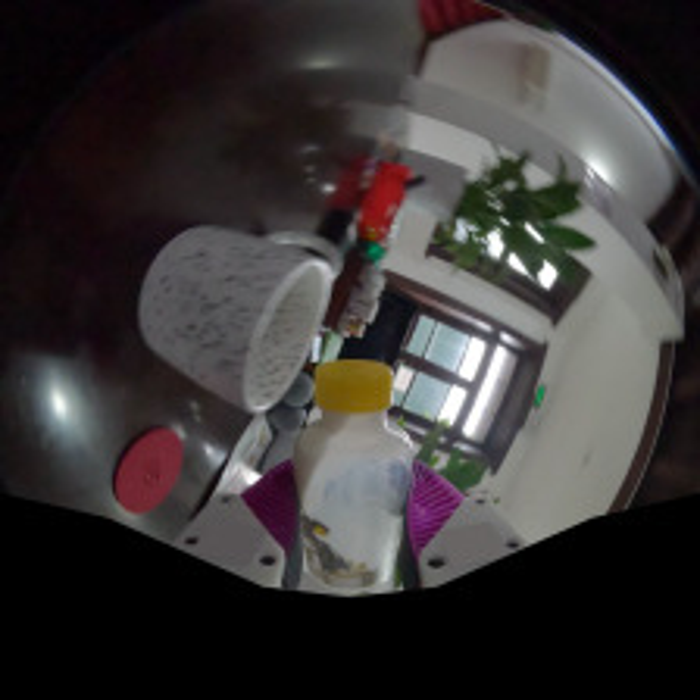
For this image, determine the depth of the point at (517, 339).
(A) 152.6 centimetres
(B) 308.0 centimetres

(B) 308.0 centimetres

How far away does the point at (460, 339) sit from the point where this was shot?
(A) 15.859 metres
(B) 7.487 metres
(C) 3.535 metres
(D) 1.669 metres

(C) 3.535 metres

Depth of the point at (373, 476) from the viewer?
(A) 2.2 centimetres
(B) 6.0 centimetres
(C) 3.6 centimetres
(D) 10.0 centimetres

(D) 10.0 centimetres

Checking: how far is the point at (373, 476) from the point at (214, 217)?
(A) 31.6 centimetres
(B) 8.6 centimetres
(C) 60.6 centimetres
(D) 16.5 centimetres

(D) 16.5 centimetres

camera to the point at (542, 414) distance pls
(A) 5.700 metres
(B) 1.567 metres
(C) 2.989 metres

(C) 2.989 metres

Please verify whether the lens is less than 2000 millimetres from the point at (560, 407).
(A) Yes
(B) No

(B) No

